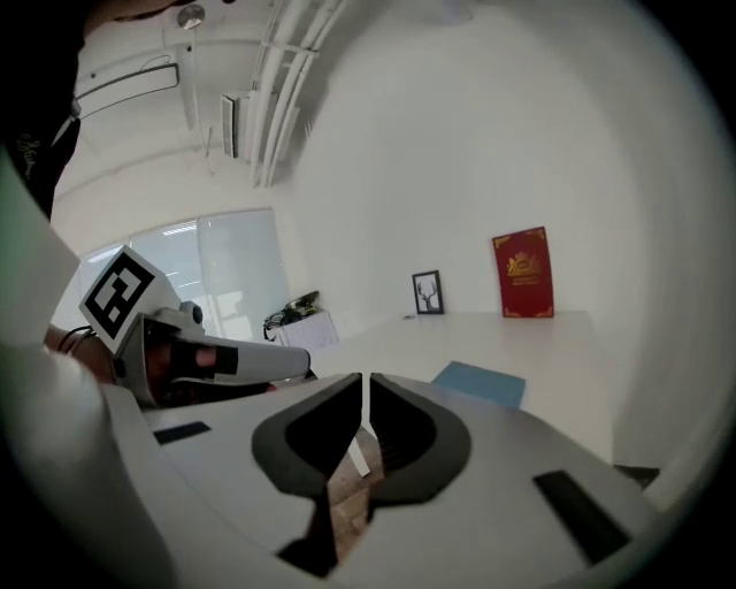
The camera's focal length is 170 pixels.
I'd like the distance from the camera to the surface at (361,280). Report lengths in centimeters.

The distance from the camera to the surface at (361,280) is 125.4cm.

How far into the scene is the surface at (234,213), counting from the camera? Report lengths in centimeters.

The depth of the surface at (234,213) is 194.2cm.

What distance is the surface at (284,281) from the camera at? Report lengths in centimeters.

The surface at (284,281) lies at roughly 226.4cm from the camera.

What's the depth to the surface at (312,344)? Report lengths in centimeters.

Seen from the camera, the surface at (312,344) lies at a depth of 183.9cm.

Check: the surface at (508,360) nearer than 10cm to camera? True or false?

false

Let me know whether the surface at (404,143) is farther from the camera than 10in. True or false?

true

